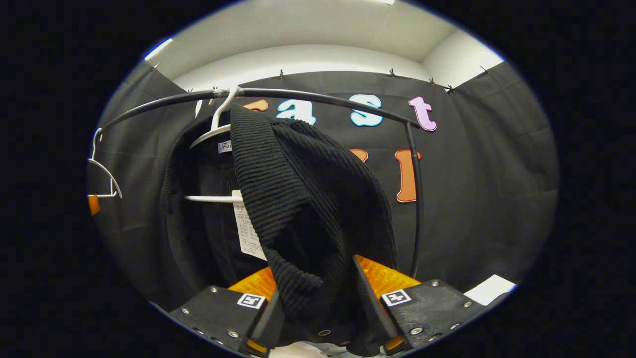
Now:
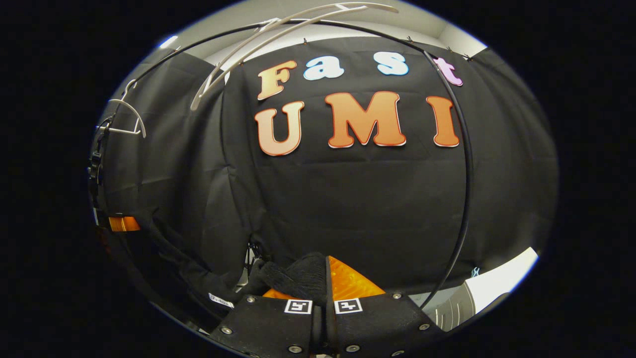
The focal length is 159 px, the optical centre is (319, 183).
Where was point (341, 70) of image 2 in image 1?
[312, 120]
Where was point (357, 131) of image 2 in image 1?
hidden
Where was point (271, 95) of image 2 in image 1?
hidden
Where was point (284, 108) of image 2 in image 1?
hidden
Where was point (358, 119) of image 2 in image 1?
hidden
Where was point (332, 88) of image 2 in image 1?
hidden
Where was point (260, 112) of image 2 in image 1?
hidden
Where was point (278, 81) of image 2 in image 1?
hidden
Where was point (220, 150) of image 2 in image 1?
hidden
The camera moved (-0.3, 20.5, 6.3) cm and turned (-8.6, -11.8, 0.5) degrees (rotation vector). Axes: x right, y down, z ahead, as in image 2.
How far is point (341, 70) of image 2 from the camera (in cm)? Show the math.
In image 1: (312, 120)
Lens distortion: too large to triangulate
Estimated depth: about 68.5 cm
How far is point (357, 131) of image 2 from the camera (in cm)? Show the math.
In image 1: hidden, so can't triangulate
Estimated depth: about 69.3 cm
